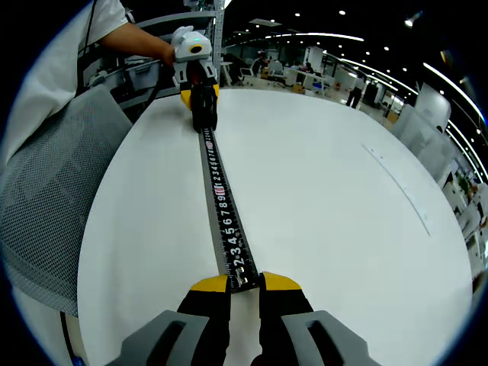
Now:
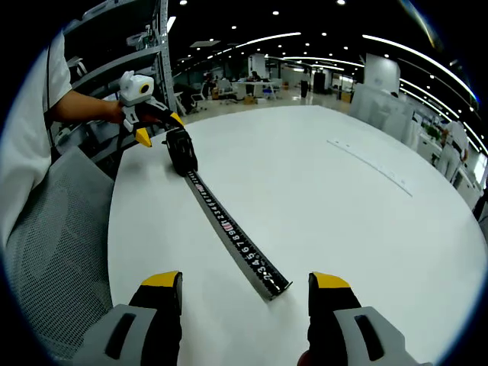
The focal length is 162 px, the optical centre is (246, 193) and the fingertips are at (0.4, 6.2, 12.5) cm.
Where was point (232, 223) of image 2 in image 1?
[227, 188]
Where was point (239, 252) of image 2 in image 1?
[218, 222]
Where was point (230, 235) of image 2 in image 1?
[218, 201]
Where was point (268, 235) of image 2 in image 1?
[259, 215]
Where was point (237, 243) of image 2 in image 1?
[221, 211]
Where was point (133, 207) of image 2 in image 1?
[140, 151]
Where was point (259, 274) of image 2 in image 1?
[230, 256]
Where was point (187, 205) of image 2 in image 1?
[190, 162]
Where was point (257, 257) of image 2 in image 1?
[236, 234]
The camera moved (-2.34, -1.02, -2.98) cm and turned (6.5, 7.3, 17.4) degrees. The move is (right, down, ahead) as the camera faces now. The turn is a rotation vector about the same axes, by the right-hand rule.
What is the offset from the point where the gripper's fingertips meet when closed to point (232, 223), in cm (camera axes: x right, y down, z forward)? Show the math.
Same point in image 1: (227, 188)
Lens distortion: small
Corrected for the turn = (227, 188) rotated by (-6.5, -7.3, -17.4) degrees = (208, 216)
Shift in x = 208 - 232 = -24 px
Pixels from centre = 208 - 246 = -38 px
Depth = (focal length * move right - pixels from centre * move ahead) / shift = (162 * (-2.34) - (-38) * (-2.98)) / (-24) = (-379.08 - 113.24) / (-24) = -492.32 / (-24) = 20.5 cm
Right of the camera = (x - centre x) * depth / focal length = (232 - 246) * 20.5 / 162 = -1.8 cm
Down from the camera = (y - centre y) * depth / focal length = (223 - 193) * 20.5 / 162 = 3.8 cm
From the fingertips = (right, down, depth) - fingertips = (-1.8, 3.8, 20.5) - (0.4, 6.2, 12.5) = (-2.2, -2.4, 8.0) cm
If I closed now, would that point be between the fingertips? no
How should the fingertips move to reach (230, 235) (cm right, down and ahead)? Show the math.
Same point in image 1: (218, 201)
Lens distortion: small
Corrected for the turn = (218, 201) rotated by (-6.5, -7.3, -17.4) degrees = (203, 232)
Shift in x = 203 - 230 = -27 px
Pixels from centre = 203 - 246 = -43 px
Depth = (focal length * move right - pixels from centre * move ahead) / shift = (162 * (-2.34) - (-43) * (-2.98)) / (-27) = (-379.08 - 128.14) / (-27) = -507.22 / (-27) = 18.8 cm
Right of the camera: about -1.9 cm
Down from the camera: about 5.1 cm
From the fingertips = (right, down, depth) - fingertips = (-1.9, 5.1, 18.8) - (0.4, 6.2, 12.5) = (-2.3, -1.1, 6.3) cm
If I closed now, would that point be between the fingertips? no
